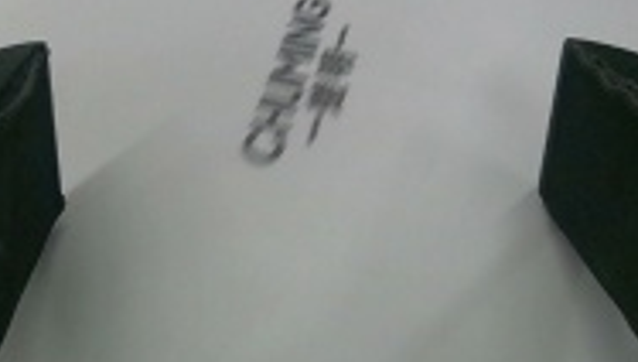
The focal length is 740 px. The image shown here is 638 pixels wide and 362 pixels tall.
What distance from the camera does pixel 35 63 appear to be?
0.09 meters

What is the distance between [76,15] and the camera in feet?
0.43

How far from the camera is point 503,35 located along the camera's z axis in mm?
130

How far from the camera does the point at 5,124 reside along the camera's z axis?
0.269 feet

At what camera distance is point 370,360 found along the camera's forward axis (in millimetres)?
91

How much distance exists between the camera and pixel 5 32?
124mm

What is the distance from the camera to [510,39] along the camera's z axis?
0.13 metres

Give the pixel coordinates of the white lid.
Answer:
(336, 83)

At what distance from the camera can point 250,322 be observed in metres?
0.09
